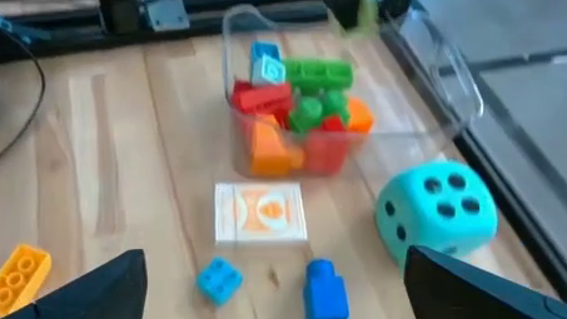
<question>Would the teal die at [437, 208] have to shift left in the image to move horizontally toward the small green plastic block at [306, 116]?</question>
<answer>Yes</answer>
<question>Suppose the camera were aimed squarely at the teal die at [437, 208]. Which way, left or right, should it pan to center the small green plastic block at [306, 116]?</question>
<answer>Left</answer>
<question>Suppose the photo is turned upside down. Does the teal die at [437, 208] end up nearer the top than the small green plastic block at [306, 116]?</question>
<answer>Yes</answer>
